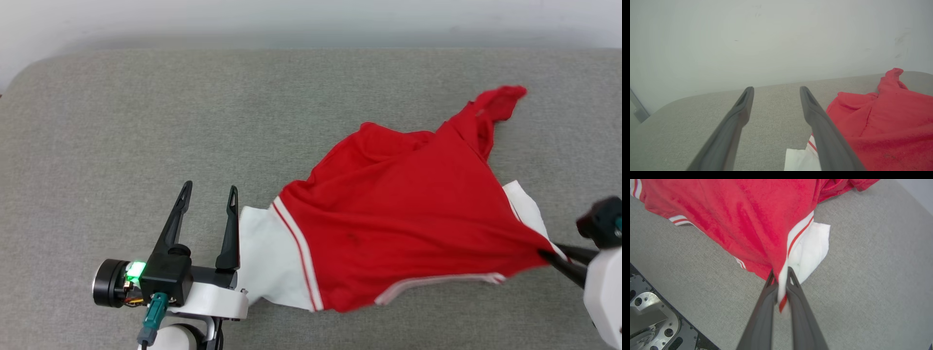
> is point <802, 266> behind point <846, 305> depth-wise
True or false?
false
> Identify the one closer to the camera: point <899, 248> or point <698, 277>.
point <698, 277>
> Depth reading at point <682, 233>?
17.9 cm
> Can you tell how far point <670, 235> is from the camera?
17.9 cm
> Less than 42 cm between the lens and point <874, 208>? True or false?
true
